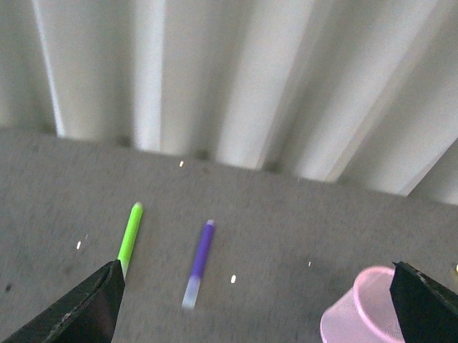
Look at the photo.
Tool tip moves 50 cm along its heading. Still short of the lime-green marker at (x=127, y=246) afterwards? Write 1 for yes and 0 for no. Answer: 0
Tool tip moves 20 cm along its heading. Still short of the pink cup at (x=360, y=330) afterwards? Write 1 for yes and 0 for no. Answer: 0
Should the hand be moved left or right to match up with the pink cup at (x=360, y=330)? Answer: That's right.
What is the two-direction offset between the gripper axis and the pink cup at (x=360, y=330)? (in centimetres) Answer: Aligning the claw with the pink cup at (x=360, y=330) in the gripper's own frame takes 13.5 cm to the right and 21.8 cm down.
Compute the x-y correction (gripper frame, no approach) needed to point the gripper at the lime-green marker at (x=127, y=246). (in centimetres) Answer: Move the gripper 13.5 cm to the left and 19.5 cm down.
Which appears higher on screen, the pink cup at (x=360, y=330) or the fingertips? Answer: The fingertips are higher in the photo.
